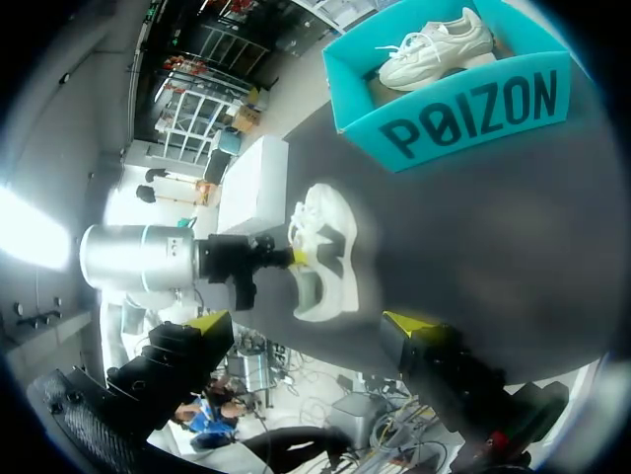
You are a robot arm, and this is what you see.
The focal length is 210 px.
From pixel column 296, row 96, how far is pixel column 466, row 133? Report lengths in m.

2.60 meters

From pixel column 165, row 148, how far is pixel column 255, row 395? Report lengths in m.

4.95 meters

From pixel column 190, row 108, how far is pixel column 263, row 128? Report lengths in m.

2.01 meters

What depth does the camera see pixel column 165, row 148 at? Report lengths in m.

3.49 meters

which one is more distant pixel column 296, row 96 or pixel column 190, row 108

pixel column 190, row 108

